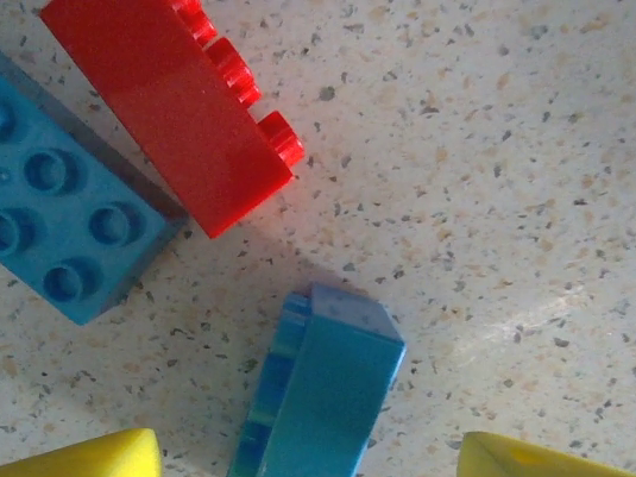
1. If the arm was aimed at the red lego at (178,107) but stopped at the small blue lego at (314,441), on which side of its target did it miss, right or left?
right
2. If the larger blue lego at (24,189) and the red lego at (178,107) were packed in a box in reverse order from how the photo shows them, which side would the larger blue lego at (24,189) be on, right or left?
right
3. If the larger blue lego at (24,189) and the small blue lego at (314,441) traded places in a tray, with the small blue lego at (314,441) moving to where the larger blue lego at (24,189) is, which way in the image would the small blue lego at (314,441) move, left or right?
left
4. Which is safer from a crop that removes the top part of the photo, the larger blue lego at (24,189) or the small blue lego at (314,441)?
the small blue lego
